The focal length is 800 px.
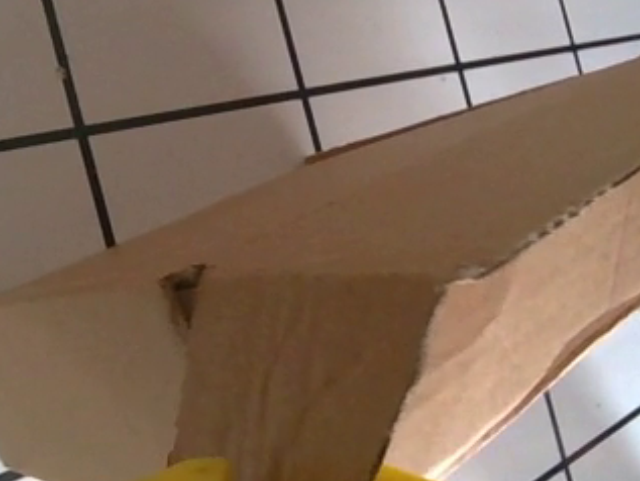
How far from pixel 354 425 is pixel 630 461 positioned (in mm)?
406

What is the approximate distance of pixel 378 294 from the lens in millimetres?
79

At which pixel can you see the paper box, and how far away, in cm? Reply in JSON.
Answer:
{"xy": [435, 241], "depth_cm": 8.7}

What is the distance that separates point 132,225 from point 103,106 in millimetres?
43

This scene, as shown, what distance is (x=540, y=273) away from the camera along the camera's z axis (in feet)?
0.51

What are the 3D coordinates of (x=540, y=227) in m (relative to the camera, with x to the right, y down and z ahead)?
(0.023, -0.001, 0.085)

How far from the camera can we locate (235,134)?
0.31 m

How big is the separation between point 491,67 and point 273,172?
0.498 ft

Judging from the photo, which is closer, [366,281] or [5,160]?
[366,281]

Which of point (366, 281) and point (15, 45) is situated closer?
point (366, 281)

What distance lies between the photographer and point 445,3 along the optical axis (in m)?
0.39

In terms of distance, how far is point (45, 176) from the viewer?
25.7cm

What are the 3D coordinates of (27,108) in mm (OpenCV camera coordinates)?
(-97, -44, 256)

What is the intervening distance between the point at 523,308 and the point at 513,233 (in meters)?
0.07

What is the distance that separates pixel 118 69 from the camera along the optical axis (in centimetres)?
27.8

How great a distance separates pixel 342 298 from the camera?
0.270 ft

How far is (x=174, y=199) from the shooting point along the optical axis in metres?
0.29

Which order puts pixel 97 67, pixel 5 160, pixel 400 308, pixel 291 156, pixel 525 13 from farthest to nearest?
pixel 525 13, pixel 291 156, pixel 97 67, pixel 5 160, pixel 400 308
